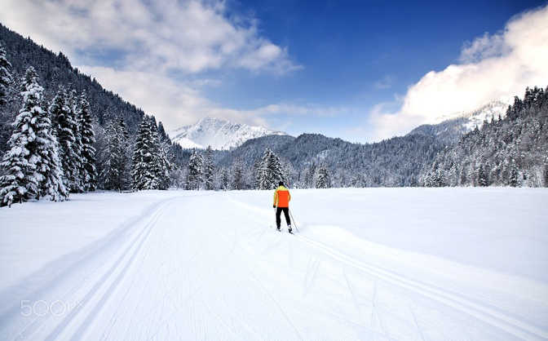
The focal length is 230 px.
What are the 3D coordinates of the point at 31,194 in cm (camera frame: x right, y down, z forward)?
(-1771, 176, 1659)

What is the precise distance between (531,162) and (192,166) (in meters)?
98.1

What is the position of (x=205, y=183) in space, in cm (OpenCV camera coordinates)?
(-1840, 364, 6141)

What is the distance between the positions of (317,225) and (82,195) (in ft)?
98.5

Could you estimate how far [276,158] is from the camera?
52.9 metres

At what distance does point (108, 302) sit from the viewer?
343cm

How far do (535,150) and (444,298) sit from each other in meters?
103

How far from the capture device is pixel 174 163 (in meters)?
74.1

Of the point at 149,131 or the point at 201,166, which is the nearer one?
the point at 149,131

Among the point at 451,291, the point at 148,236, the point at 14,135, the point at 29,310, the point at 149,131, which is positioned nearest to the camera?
the point at 29,310

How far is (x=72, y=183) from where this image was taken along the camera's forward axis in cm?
2812

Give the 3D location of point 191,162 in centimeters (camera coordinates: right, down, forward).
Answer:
(-2085, -195, 5725)

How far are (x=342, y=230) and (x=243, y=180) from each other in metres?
62.3

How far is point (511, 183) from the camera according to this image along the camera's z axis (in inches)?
2505

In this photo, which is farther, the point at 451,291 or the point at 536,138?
the point at 536,138

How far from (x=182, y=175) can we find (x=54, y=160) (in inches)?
2260

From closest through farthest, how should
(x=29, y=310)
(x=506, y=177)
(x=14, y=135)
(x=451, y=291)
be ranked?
(x=29, y=310) → (x=451, y=291) → (x=14, y=135) → (x=506, y=177)

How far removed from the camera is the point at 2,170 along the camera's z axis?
15.8 m

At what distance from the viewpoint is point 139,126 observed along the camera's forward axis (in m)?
38.0

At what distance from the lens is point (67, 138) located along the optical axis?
26750mm

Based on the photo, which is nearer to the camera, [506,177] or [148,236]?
[148,236]

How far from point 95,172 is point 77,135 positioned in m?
6.53

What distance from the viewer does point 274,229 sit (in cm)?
878
